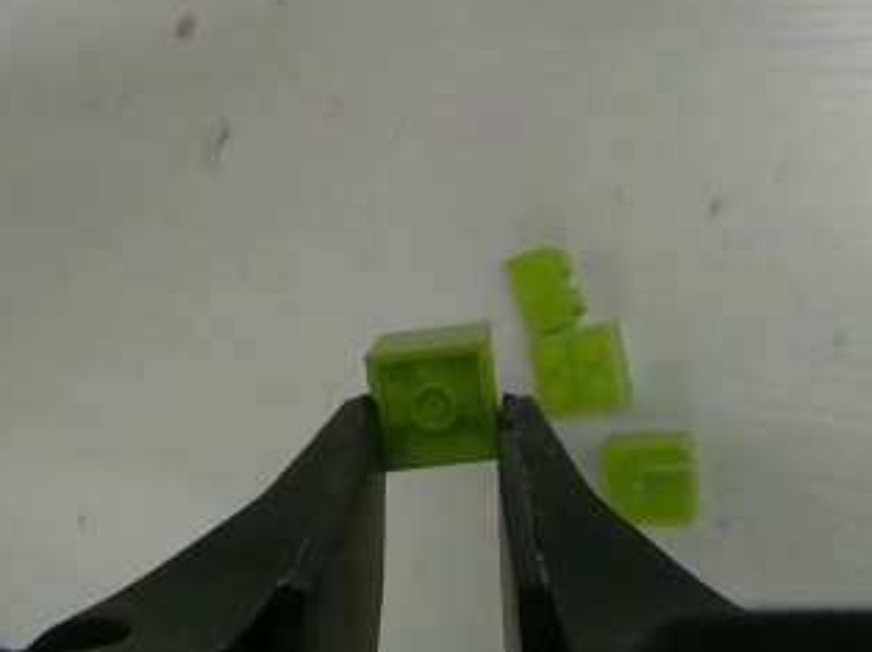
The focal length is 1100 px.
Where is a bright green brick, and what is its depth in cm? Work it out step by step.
Location: (431, 381)
Edges: (426, 331), (442, 463)
Size in the image = √((442 - 426)² + (463 - 331)²) = 133 px
Actual size ≈ 1.8 cm
Depth = focal length × actual size / size in the image = 1100 × 1.8 / 133 = 14.9 cm
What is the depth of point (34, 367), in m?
0.258
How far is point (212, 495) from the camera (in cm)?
24.3
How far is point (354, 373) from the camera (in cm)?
23.2
